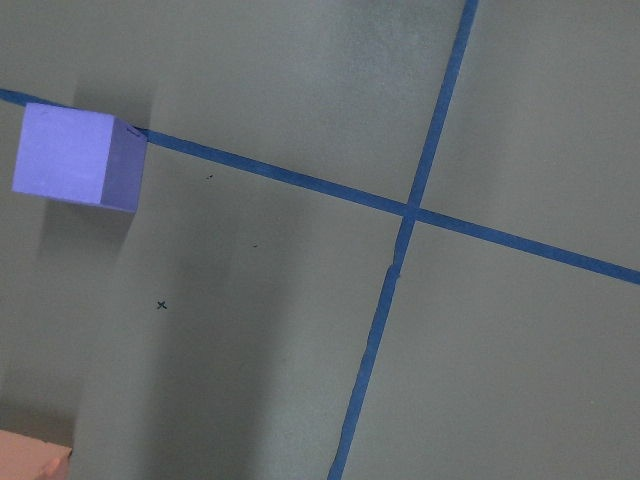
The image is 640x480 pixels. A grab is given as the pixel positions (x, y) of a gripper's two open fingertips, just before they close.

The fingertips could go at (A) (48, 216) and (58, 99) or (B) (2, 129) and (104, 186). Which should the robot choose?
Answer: A

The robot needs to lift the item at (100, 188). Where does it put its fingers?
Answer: [[61, 105], [113, 218]]

